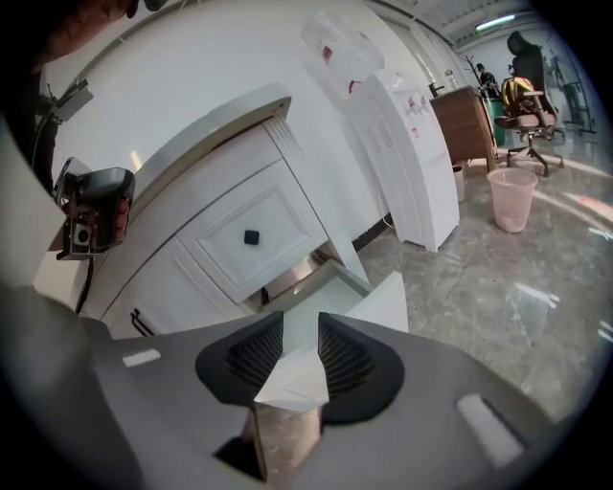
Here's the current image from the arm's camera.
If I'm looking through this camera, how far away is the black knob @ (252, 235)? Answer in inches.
11.9 inches
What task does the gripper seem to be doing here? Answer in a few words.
Opening or closing a drawer
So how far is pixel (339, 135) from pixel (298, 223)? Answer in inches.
30.2 inches
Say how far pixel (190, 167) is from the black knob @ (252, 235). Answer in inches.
7.9 inches
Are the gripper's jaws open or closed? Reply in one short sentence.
The gripper's jaws are open.
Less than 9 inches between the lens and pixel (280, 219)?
nope
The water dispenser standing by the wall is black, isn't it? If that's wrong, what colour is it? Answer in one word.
White
